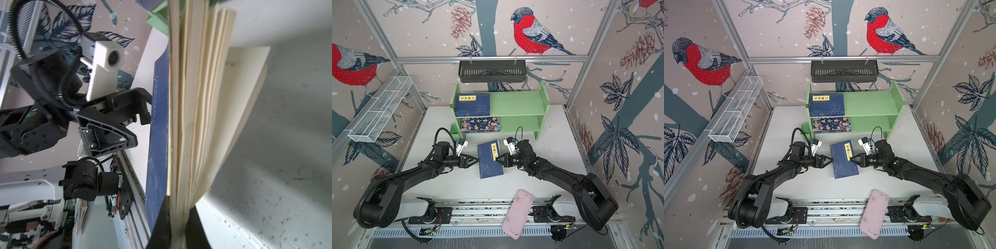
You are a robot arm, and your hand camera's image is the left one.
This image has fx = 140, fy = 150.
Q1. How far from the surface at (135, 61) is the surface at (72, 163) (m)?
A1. Around 0.469 m

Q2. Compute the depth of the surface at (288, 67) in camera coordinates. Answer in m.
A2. Around 0.160 m

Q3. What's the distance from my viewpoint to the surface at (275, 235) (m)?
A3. Around 0.139 m

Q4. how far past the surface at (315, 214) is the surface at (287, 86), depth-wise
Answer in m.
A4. Around 0.038 m

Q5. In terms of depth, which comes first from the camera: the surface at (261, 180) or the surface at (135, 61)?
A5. The surface at (261, 180)

